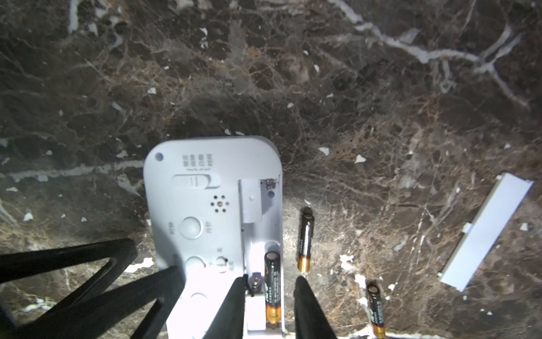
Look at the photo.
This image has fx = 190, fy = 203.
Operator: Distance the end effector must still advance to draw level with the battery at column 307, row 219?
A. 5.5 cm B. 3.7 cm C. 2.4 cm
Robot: A
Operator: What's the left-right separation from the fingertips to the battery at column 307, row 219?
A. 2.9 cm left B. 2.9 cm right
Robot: B
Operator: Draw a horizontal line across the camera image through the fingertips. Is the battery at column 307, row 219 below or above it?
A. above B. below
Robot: A
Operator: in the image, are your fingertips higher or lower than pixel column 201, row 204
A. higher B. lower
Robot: B
